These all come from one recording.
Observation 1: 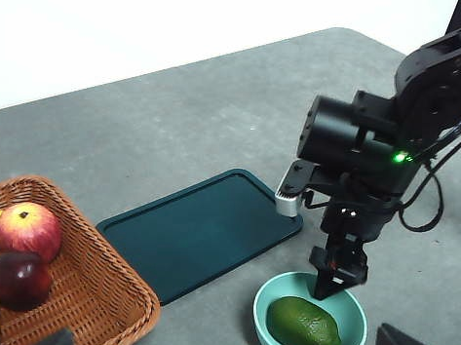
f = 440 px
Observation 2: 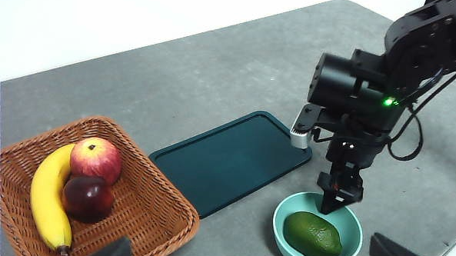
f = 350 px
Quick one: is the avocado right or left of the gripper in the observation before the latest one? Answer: right
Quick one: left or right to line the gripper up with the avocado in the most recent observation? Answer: right
